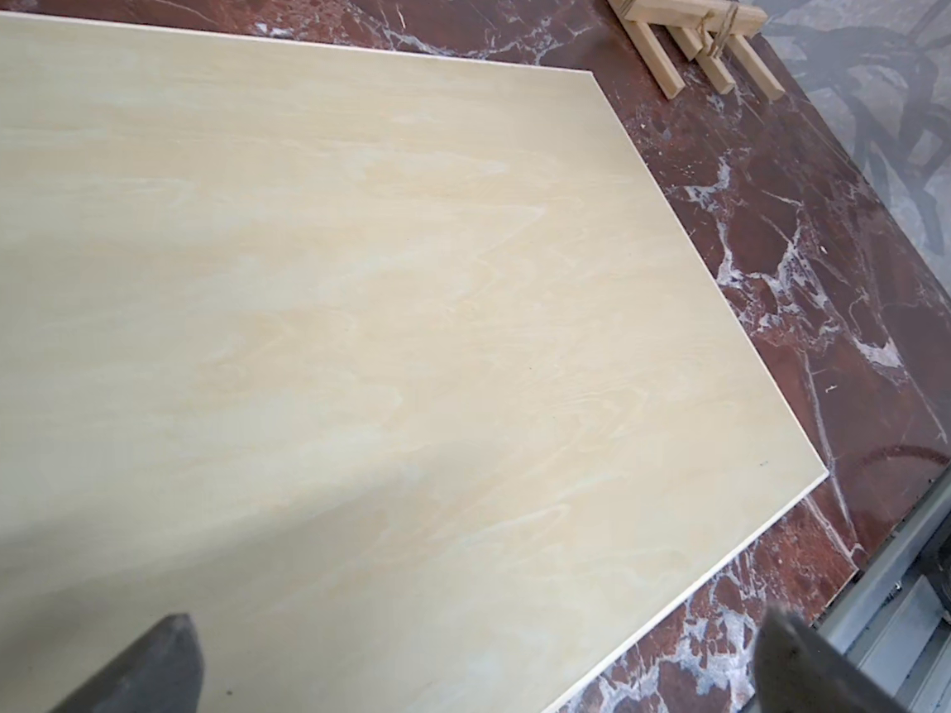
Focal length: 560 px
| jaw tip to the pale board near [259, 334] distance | 5.6 inches |
